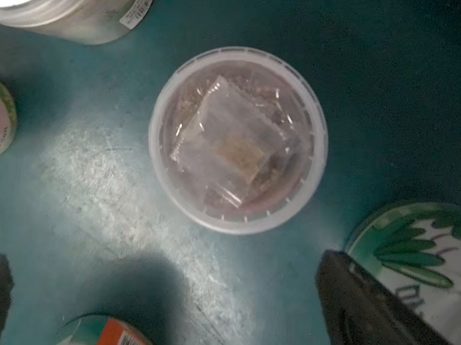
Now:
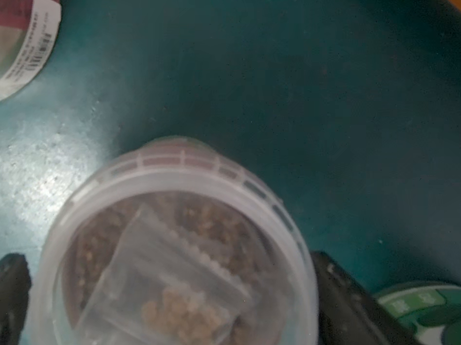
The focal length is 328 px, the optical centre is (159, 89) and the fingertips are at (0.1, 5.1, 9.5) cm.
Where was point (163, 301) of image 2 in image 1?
[227, 139]
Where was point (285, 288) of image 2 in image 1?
[307, 136]
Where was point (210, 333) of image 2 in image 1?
[256, 161]
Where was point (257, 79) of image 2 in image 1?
[297, 33]
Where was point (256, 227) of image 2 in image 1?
[287, 92]
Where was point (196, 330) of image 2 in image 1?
[247, 158]
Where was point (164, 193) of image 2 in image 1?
[235, 64]
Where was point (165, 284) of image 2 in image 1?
[230, 127]
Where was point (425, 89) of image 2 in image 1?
[432, 44]
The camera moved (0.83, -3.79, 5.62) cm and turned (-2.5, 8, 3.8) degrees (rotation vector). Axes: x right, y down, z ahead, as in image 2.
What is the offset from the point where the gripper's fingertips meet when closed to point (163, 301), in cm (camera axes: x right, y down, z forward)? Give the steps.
Match in image 1: (227, 139)
Lens distortion: small
With the camera's turn undone = (227, 139) rotated by (2.5, -8, -3.8) degrees = (183, 121)
Parallax in y = 121 - 301 = -180 px
Pixels from centre = 121 - 89 = 32 px
Depth = (focal length · move down - pixels from centre · move ahead) / parallax = (328 · (-3.79) - 32 · 5.62) / (-180) = (-1243.12 - 179.84) / (-180) = -1422.96 / (-180) = 7.9 cm
Right of the camera ≈ 0.1 cm
Down from the camera ≈ 4.8 cm
Offset = (right, down, depth) - fingertips = (0.1, 4.8, 7.9) - (0.1, 5.1, 9.5) = (0.0, -0.3, -1.6) cm
If I closed now, would that point be between the fingertips? yes
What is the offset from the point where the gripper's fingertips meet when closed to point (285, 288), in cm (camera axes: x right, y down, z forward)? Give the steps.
Match in image 1: (307, 136)
Lens distortion: small
With the camera's turn undone = (307, 136) rotated by (2.5, -8, -3.8) degrees = (256, 112)
Parallax in y = 112 - 288 = -176 px
Pixels from centre = 112 - 89 = 23 px
Depth = (focal length · move down - pixels from centre · move ahead) / parallax = (328 · (-3.79) - 23 · 5.62) / (-176) = (-1243.12 - 129.26) / (-176) = -1372.38 / (-176) = 7.8 cm
Right of the camera ≈ 3.0 cm
Down from the camera ≈ 4.4 cm
Offset = (right, down, depth) - fingertips = (3.0, 4.4, 7.8) - (0.1, 5.1, 9.5) = (2.9, -0.7, -1.7) cm
If I closed now, would that point be between the fingertips? maybe
